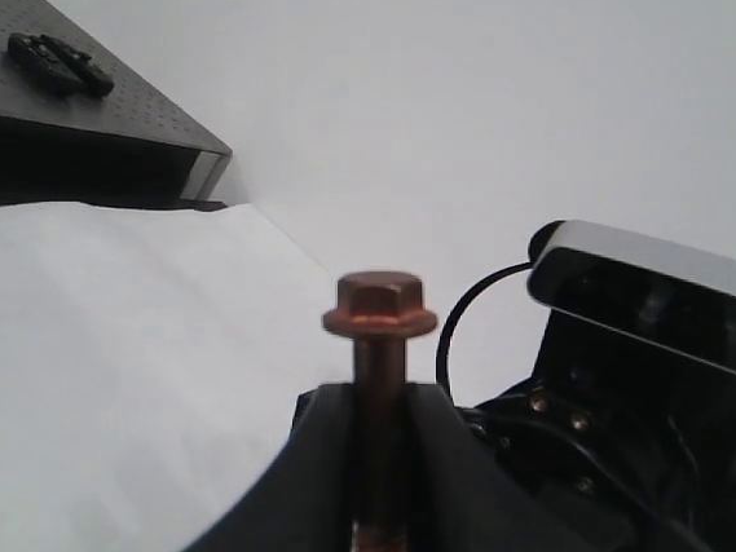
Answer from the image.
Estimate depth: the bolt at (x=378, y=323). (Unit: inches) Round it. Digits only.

4

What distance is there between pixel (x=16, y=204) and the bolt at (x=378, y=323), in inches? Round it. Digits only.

22

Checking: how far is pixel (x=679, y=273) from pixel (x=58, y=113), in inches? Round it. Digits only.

23

